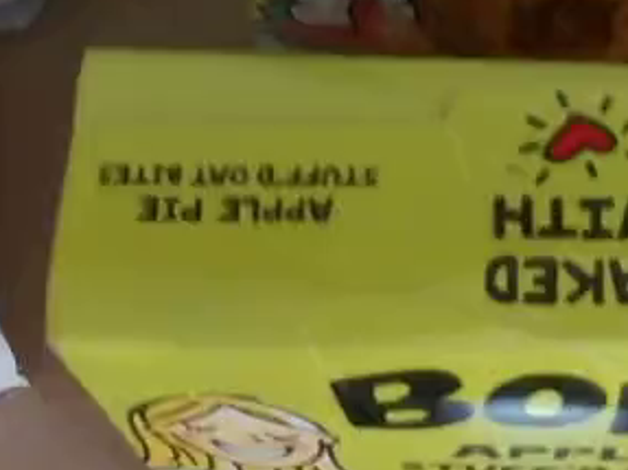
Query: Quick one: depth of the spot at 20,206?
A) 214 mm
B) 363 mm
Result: B
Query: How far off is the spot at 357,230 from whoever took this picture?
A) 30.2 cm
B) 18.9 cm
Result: B
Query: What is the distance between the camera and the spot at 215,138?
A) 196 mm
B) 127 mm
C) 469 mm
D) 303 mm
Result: A
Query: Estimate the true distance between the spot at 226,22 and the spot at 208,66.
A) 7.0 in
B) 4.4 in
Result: A
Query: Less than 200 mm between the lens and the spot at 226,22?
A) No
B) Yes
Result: A
